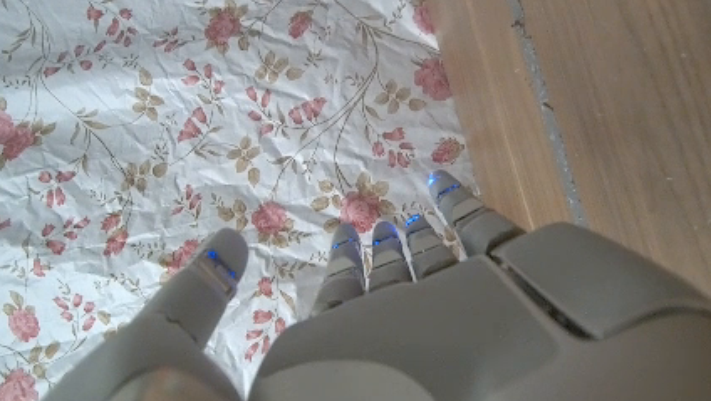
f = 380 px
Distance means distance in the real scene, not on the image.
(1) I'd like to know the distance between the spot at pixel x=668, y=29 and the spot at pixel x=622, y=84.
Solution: Around 3.6 centimetres
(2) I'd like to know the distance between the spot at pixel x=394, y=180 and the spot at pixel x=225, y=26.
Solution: Around 33.4 centimetres
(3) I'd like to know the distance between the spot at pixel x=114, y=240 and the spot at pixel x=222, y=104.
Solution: Around 23.0 centimetres
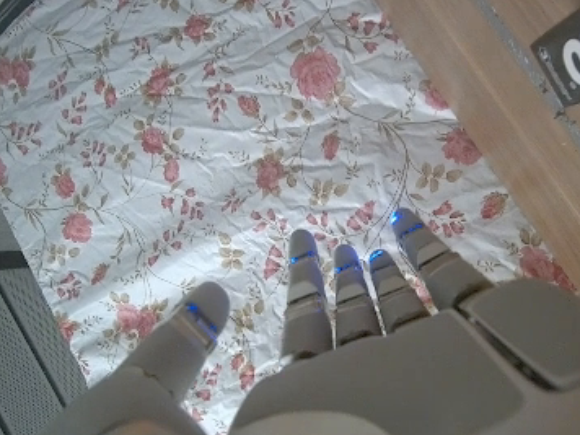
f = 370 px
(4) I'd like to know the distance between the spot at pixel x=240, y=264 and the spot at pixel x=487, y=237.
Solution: Around 41.7 centimetres
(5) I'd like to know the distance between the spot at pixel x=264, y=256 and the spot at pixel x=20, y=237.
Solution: Around 54.8 centimetres
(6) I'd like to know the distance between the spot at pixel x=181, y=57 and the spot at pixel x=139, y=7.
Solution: Around 14.2 centimetres
